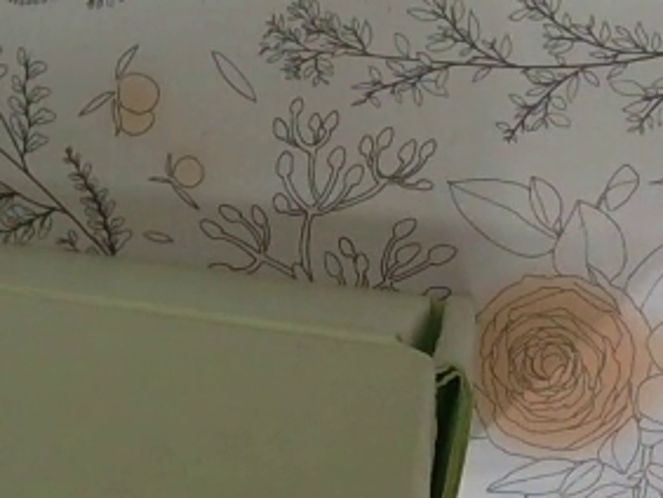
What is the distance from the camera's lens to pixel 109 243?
0.208 m

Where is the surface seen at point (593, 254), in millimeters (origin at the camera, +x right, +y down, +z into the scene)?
(56, 1, 192)

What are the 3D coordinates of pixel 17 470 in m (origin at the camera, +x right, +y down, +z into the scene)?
(-0.030, 0.021, 0.089)

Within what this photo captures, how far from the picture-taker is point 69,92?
208 millimetres

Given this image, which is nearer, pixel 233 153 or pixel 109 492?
pixel 109 492

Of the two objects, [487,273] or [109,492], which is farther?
[487,273]

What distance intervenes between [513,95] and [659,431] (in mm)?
79

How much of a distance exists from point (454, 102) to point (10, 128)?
3.88 inches

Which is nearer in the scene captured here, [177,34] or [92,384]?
[92,384]

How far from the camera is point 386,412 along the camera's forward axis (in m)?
0.095

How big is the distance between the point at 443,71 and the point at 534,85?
2.0 cm

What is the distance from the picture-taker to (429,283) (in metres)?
0.198

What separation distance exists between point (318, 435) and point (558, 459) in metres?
0.118

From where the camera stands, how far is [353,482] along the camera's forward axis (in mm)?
87

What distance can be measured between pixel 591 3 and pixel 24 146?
0.127 metres

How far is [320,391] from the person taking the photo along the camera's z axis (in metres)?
0.098

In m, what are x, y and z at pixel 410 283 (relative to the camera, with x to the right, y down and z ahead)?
(0.017, 0.007, 0.199)

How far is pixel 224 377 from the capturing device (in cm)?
10.0

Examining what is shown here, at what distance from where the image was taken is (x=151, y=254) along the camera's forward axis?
207mm

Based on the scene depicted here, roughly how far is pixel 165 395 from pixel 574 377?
0.120 m

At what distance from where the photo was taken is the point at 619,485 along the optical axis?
0.636 ft
